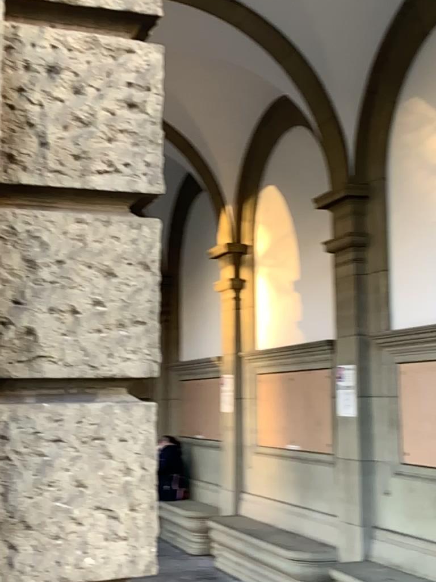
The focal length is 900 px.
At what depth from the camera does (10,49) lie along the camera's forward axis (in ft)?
7.56

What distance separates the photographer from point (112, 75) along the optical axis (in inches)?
97.4

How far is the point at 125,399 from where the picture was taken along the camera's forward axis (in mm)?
2388

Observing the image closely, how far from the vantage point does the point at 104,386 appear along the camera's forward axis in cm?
238

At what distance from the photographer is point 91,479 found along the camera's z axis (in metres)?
2.34

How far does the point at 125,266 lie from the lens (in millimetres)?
2428

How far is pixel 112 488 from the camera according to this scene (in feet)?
7.72

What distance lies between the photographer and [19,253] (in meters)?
2.34

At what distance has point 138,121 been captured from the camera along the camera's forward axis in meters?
2.48
